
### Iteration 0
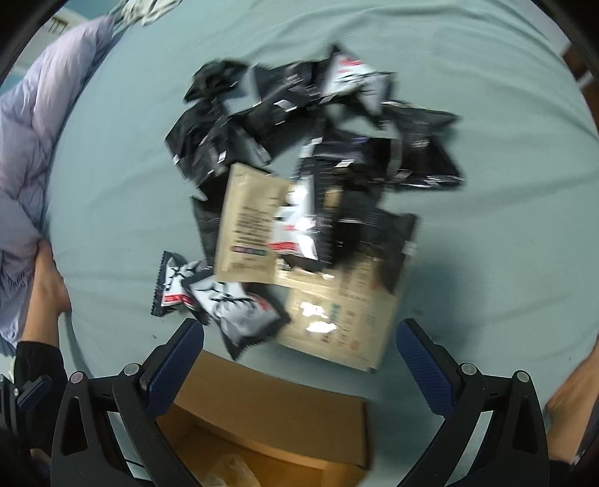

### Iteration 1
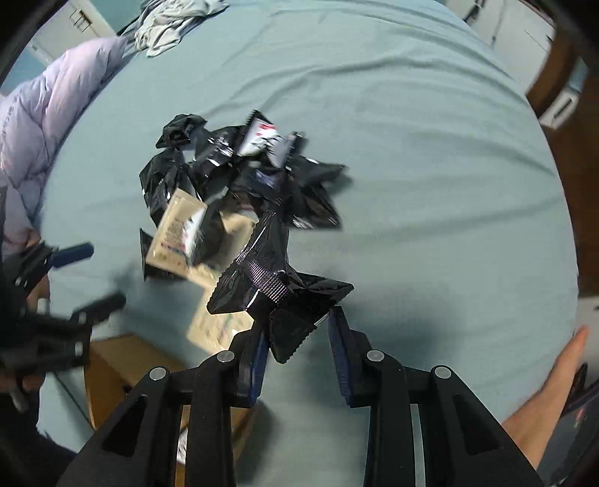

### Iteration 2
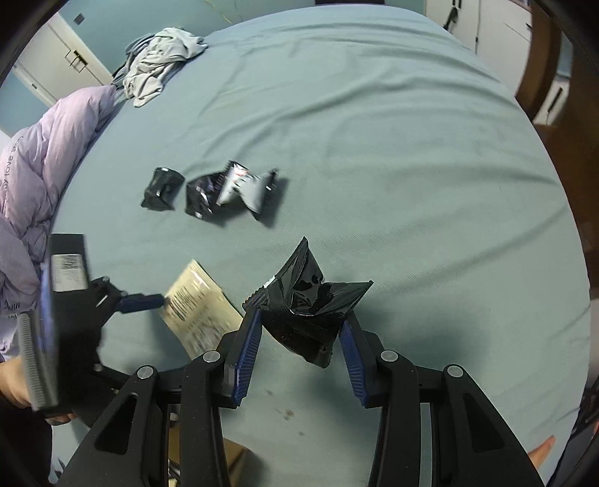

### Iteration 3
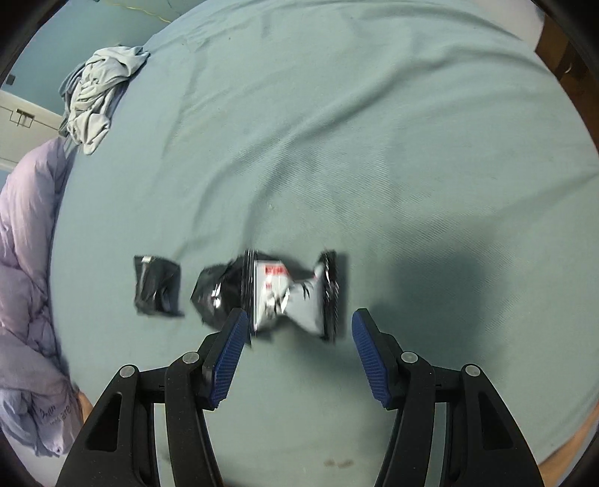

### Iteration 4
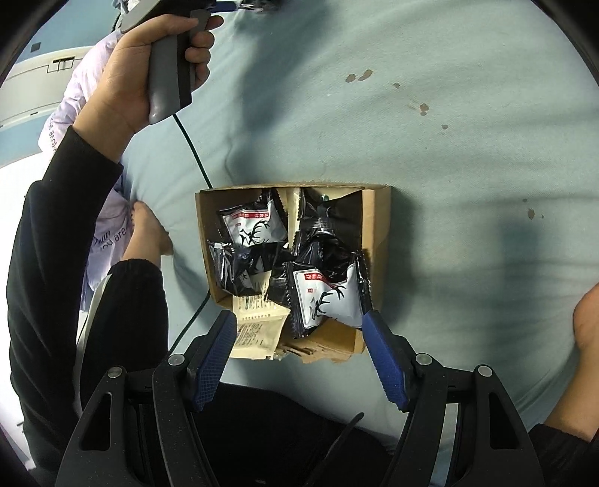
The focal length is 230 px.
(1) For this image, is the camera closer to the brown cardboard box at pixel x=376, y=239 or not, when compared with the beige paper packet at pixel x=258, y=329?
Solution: Yes
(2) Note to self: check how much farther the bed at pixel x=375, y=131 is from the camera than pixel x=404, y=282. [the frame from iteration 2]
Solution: Relative to pixel x=404, y=282, the bed at pixel x=375, y=131 is further back by 5.1 centimeters.
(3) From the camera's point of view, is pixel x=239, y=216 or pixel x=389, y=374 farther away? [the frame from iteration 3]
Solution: Between pixel x=389, y=374 and pixel x=239, y=216, the more distant from the lens is pixel x=239, y=216.
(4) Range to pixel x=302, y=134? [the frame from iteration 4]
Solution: The distance between the camera and pixel x=302, y=134 comes out to 17.9 centimeters.
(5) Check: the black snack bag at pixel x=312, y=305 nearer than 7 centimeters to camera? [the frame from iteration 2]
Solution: No
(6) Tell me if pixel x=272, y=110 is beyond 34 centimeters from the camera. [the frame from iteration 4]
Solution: No
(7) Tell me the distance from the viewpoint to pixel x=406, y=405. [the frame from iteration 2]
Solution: Measured from the camera, pixel x=406, y=405 is 5.2 centimeters away.
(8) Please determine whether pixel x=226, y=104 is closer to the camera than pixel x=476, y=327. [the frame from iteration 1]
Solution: No
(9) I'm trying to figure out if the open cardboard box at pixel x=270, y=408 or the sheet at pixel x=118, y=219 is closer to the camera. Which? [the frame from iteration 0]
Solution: Of the open cardboard box at pixel x=270, y=408 and the sheet at pixel x=118, y=219, the shallower in depth is the open cardboard box.
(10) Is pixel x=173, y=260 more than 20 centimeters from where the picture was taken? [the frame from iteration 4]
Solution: Yes
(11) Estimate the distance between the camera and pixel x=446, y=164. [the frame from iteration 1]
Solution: The distance between the camera and pixel x=446, y=164 comes out to 17.2 centimeters.
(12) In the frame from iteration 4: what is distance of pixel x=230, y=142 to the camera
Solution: The picture puts pixel x=230, y=142 at a depth of 22.8 centimeters.
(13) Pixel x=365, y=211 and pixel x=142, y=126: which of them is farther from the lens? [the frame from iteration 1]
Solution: Of the pair pixel x=365, y=211 and pixel x=142, y=126, the one farther out is pixel x=142, y=126.
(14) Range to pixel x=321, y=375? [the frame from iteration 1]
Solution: Pixel x=321, y=375 has a depth from the camera of 14.6 centimeters.
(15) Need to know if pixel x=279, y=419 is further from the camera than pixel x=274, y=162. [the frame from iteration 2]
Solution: No
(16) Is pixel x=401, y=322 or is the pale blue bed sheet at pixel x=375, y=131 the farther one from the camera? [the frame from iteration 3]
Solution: Looking at pixel x=401, y=322 and the pale blue bed sheet at pixel x=375, y=131, the one further back is the pale blue bed sheet at pixel x=375, y=131.
